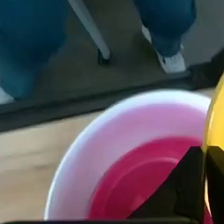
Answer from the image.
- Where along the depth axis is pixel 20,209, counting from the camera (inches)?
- 8.7 in
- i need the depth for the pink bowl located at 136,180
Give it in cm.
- 22.2 cm
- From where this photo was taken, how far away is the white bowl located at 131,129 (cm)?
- 19.6 cm
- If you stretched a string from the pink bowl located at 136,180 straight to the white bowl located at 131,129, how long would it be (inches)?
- 1.9 in
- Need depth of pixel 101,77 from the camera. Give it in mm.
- 1022 mm
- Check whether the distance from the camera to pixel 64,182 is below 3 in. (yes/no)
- No
